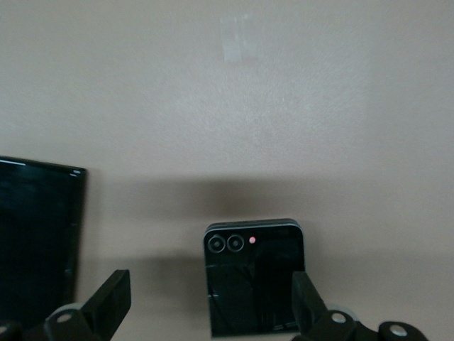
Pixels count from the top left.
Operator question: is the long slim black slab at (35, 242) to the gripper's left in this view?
yes

